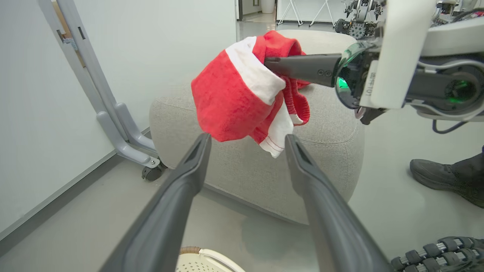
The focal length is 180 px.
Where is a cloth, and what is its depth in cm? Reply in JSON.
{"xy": [251, 104], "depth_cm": 16.2}
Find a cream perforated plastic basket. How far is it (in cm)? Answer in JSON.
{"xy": [199, 260], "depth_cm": 35.7}
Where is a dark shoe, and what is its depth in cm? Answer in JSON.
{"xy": [429, 173], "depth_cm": 62.9}
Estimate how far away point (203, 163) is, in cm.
8.9
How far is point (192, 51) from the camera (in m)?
0.965
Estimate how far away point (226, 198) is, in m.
0.610
